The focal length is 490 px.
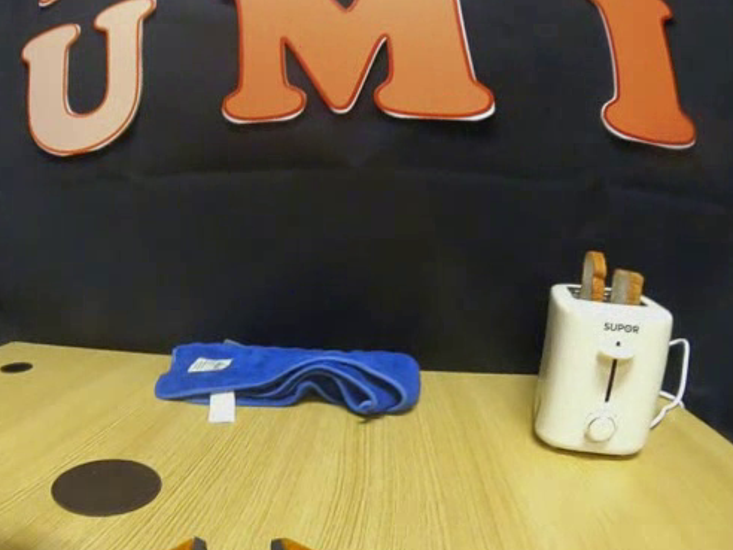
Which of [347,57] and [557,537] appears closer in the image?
[557,537]

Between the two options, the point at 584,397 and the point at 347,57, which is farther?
the point at 347,57

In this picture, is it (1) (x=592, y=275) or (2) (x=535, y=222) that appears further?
(2) (x=535, y=222)

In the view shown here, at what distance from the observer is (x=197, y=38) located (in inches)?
23.67

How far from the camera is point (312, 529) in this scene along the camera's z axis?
0.945ft

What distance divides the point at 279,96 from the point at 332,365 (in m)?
0.410

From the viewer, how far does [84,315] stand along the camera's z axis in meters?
0.699

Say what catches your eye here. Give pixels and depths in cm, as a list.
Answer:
- dark round coaster (106, 486): 30.7 cm
- folded blue towel (291, 376): 55.9 cm
- white toaster (601, 367): 39.4 cm

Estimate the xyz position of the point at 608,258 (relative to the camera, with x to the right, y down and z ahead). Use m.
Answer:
(0.327, -0.035, 0.574)

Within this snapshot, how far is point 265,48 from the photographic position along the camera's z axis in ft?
1.947

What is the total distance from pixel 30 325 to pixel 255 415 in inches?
21.39

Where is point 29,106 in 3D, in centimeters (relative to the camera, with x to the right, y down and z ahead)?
(-56.8, -37.7, 64.5)

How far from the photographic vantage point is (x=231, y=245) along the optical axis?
0.651 metres

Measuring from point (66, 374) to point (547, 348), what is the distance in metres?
0.652

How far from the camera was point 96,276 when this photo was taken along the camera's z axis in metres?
0.682

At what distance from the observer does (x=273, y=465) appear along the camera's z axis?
0.384 metres

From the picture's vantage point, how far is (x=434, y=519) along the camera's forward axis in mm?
309

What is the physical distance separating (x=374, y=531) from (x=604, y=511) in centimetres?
19.3
